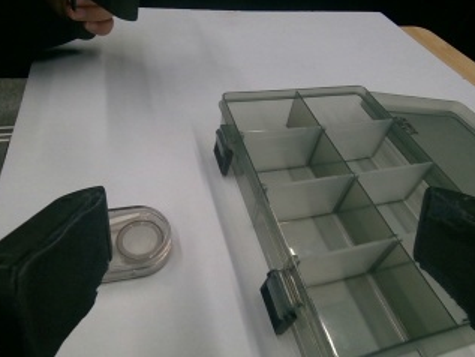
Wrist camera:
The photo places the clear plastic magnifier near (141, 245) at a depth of 187 mm.
